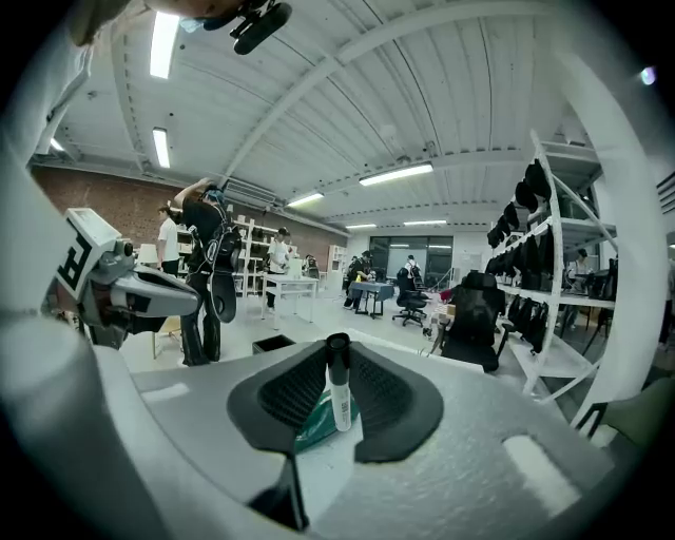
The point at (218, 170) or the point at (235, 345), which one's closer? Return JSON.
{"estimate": "point at (235, 345)"}
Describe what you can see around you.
You're in a bright, open workshop with a white ceiling and strip lights, seen through a round fisheye view. Several people are standing or working around tables and shelves, and there are black office chairs and a white rack hung with dark items on the right. Close to the camera, a pair of black gripper fingers is around a slim black-and-white object.
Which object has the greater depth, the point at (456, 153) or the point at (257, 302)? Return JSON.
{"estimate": "point at (257, 302)"}
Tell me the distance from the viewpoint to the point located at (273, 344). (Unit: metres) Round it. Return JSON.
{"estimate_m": 0.4}
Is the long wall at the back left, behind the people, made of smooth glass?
No, it's brick.
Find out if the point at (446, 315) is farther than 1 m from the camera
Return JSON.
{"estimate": true}
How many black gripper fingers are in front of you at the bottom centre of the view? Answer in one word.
Two
